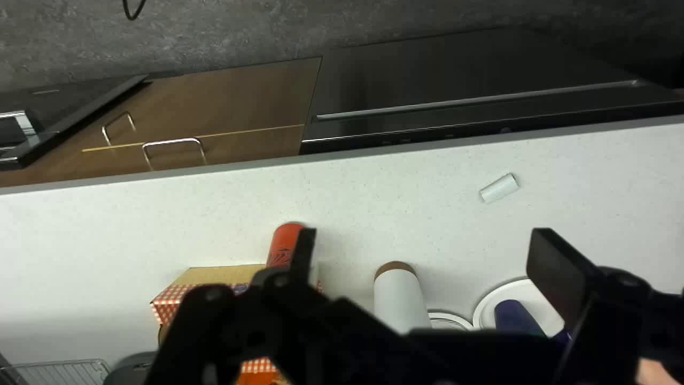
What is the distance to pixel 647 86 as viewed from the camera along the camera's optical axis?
667 mm

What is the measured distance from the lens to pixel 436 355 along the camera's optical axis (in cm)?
8.4

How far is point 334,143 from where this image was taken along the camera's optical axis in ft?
2.095

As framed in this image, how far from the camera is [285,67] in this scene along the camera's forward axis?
49.89 inches

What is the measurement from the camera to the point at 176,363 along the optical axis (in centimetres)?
8.5

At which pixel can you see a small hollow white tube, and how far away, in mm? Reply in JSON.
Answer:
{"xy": [498, 188], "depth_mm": 590}

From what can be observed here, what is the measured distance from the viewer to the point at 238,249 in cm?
67.7

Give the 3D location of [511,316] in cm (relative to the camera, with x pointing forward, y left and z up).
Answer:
(68.5, -29.3, -21.6)

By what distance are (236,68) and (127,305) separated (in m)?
0.880

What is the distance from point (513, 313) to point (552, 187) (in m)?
0.239

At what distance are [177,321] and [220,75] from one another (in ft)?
4.276

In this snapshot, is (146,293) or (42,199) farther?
(146,293)

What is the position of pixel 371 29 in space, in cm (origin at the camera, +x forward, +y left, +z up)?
(133.1, -9.6, 55.7)

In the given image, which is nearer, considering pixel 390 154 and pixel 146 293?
pixel 390 154

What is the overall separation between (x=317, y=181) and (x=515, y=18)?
3.468ft

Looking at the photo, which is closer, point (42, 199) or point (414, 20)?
point (42, 199)

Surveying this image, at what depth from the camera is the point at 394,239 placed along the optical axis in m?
0.659

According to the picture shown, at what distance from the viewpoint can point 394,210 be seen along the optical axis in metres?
0.628
